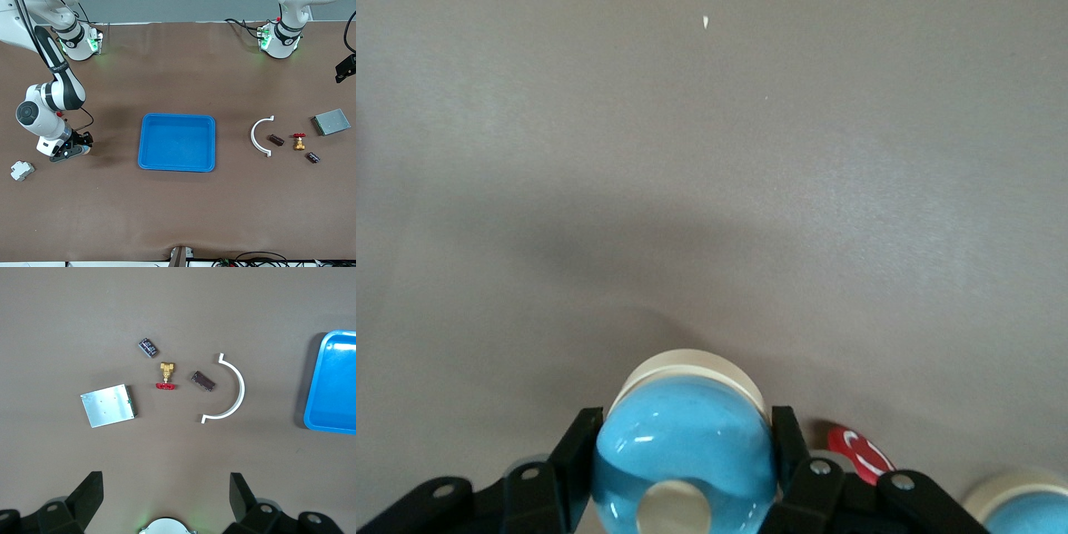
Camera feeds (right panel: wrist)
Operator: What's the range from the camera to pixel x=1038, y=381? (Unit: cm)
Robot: It's 20.6 cm away.
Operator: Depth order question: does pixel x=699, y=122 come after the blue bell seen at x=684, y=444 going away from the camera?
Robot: yes
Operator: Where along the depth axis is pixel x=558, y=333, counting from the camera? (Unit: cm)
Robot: 21.9 cm from the camera.
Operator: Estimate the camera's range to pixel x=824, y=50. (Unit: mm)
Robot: Pixel x=824, y=50 sits about 197 mm away.
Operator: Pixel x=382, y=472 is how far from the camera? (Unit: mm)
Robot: Looks like 233 mm.
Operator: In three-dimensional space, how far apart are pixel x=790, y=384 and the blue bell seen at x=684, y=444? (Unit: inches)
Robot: They're about 4.1 in apart.
